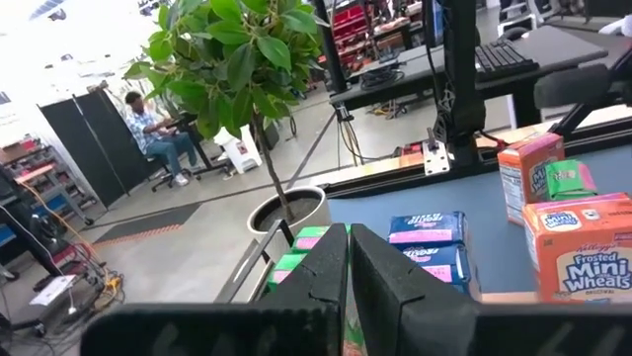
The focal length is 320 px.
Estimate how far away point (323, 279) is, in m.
0.067
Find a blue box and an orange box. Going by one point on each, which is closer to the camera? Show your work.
Blue box: pixel (429, 230), depth ≈ 28.3 cm
Orange box: pixel (525, 157), depth ≈ 41.9 cm
Comparison: 28.3 < 41.9
Answer: blue box
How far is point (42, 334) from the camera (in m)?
2.359
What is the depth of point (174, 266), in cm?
264.4
